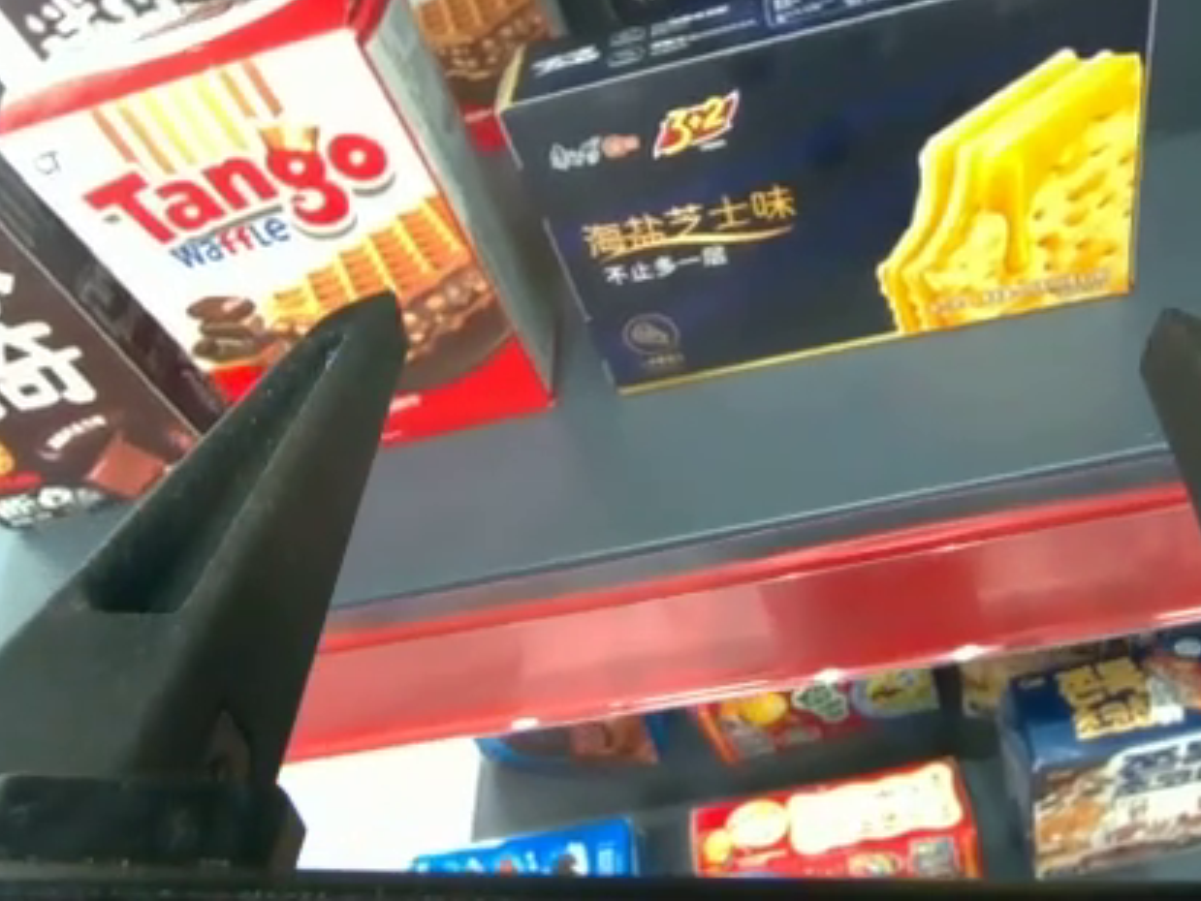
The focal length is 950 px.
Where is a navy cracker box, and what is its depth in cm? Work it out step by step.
Location: (830, 155)
Opposite edges: (546, 226), (1145, 93)
Span in the image = sqrt((1145 - 546)^2 + (226 - 93)^2) = 614 px
Actual span: about 16.0 cm
Depth = focal length * actual span / span in the image = 950 * 16.0 / 614 = 24.8 cm
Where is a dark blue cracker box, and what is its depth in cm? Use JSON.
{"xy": [1126, 725], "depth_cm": 44.9}
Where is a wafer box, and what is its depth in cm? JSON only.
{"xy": [248, 155], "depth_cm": 22.7}
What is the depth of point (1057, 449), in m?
0.251
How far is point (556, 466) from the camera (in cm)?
29.0
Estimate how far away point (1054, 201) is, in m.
0.258
